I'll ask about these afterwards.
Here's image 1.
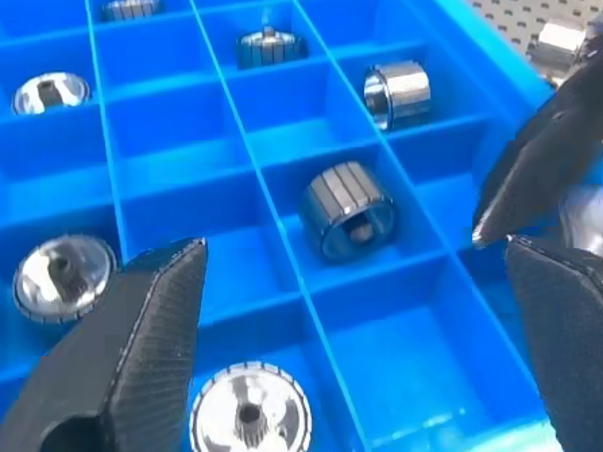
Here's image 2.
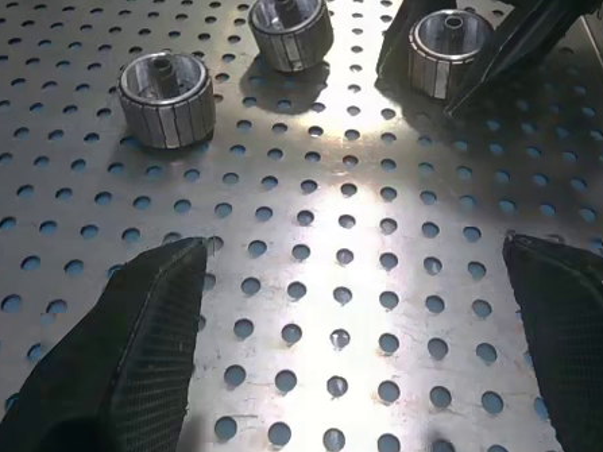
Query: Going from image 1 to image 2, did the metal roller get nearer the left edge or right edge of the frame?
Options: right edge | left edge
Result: left edge
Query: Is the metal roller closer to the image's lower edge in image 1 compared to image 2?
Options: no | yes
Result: yes
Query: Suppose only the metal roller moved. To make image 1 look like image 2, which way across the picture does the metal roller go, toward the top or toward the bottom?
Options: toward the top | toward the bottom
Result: toward the top
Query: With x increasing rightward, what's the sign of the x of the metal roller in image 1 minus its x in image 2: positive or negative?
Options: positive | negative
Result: positive
